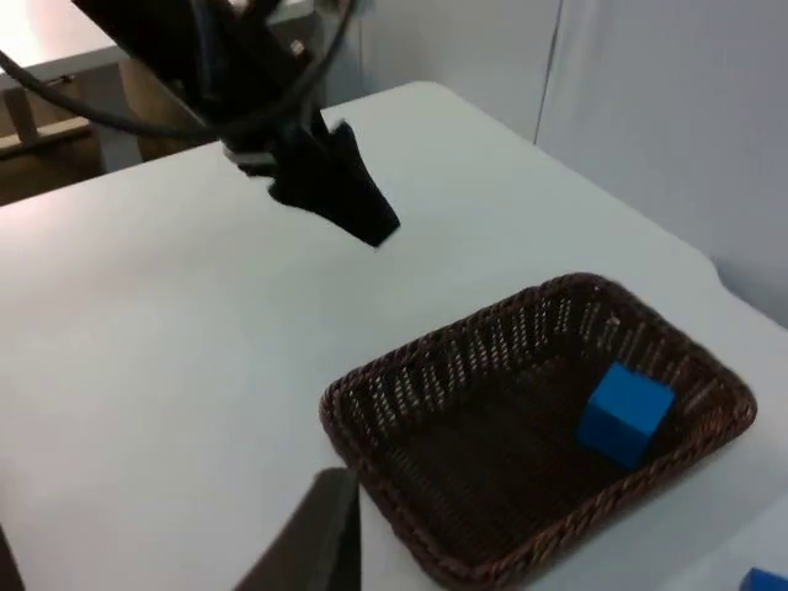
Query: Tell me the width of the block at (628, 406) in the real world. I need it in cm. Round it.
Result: I'd estimate 5 centimetres.
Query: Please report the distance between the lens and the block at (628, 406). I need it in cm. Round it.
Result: Around 56 centimetres.
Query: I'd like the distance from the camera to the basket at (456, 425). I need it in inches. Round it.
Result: Maybe 24 inches.
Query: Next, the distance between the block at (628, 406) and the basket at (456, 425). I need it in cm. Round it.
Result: I'd say 13 centimetres.
